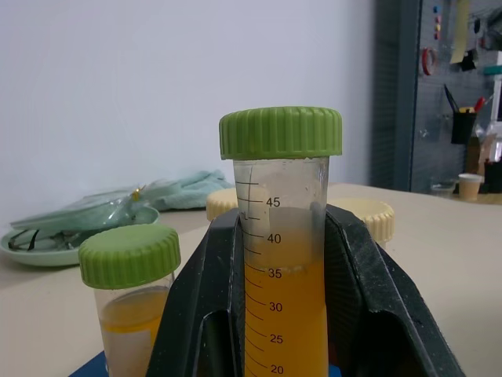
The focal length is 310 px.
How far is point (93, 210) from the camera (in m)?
0.43
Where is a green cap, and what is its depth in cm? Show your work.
Pixel: (124, 257)
Endpoints: (80, 264), (179, 249)
Apparent size = √((179 − 80)² + (264 − 249)²) = 100 px
Actual size ≈ 3.7 cm
Depth = focal length × actual size ÷ apparent size = 310 × 3.7 ÷ 100 = 11.5 cm
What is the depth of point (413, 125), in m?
1.03
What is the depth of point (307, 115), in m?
0.07
